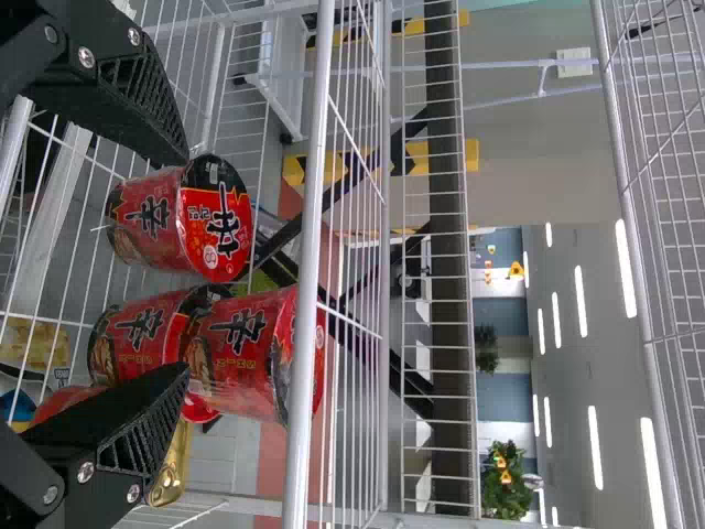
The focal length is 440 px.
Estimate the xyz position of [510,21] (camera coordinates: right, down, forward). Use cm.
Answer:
(61.1, -96.2, 171.7)

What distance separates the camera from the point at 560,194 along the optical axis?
1879 millimetres

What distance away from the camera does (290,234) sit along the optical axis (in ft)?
2.50

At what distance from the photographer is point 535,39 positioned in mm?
1670

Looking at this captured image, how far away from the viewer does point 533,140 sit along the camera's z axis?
5.179 feet

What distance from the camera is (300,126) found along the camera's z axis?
1851mm

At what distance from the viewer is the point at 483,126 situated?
5.397 ft

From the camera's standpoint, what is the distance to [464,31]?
176.7 cm

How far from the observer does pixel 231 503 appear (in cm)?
49.0

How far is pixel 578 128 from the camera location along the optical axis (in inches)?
60.67
